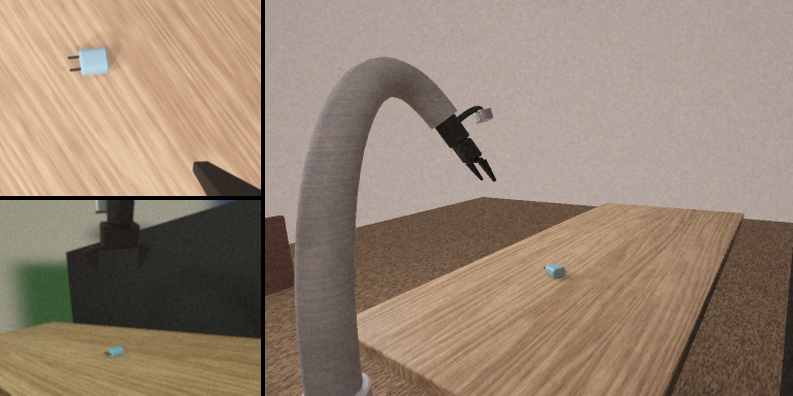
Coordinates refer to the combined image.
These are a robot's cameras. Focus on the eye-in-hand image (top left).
What's the depth to the plug @ [92, 61]? Answer: 37.7 centimetres.
Teleop check: in the wrist view, should I jog up or down to line up with the plug @ [92, 61], and how far? Answer: Up 0.4 centimetres.
